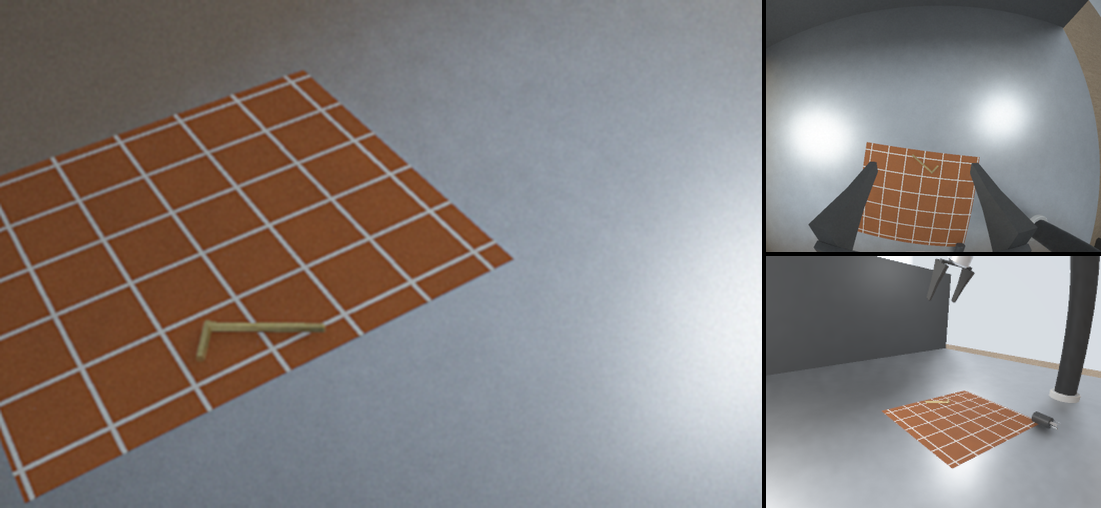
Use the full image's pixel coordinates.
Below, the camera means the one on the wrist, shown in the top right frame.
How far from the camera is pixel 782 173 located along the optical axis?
0.376 meters

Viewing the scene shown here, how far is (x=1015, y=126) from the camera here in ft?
1.473

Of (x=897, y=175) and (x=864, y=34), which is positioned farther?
(x=864, y=34)

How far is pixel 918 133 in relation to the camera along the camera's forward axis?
43.0cm

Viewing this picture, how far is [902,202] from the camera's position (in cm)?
39.5

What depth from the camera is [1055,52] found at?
521 mm

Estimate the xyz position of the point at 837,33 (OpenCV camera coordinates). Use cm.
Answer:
(-36.3, -35.6, 47.8)

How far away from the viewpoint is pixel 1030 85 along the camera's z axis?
0.478 m

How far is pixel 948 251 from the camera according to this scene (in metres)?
0.375

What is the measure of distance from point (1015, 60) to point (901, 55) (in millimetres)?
386

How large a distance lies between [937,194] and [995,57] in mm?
458

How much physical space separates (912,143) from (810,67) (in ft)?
1.544

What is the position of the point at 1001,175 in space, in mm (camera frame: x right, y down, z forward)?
(192, 138, 422)

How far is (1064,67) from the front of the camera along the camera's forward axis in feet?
1.677

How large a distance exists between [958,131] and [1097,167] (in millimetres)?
681

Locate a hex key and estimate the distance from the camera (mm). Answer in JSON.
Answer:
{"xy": [926, 167], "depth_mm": 410}

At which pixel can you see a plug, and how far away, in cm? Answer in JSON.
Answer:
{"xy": [959, 249], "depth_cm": 35.3}

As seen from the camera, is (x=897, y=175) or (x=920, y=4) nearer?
(x=897, y=175)
